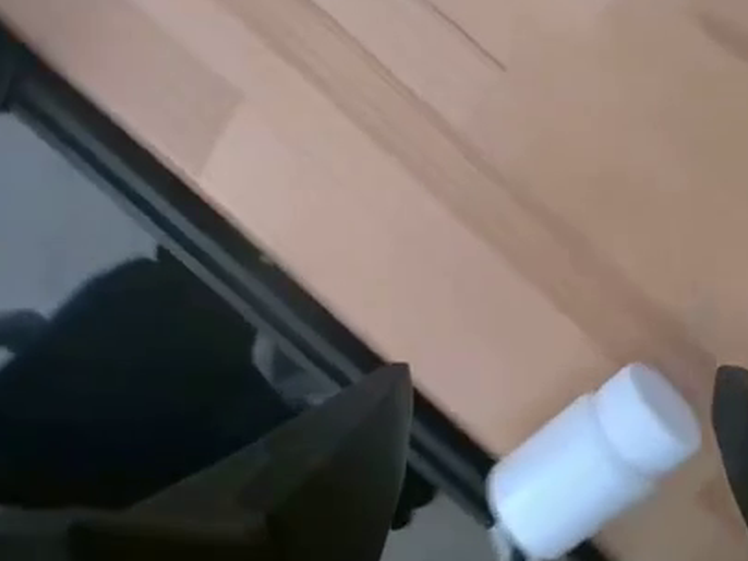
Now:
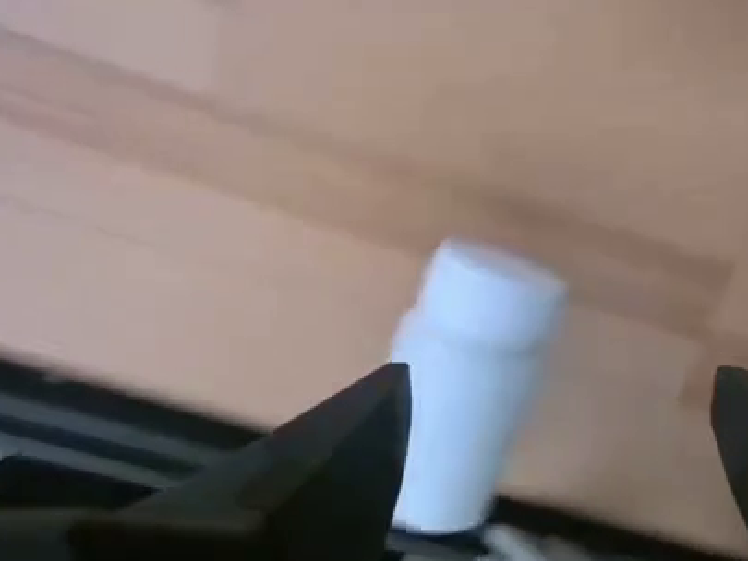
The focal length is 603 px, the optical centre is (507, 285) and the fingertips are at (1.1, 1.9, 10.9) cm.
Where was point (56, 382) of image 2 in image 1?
[266, 263]
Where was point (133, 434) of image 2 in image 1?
[289, 314]
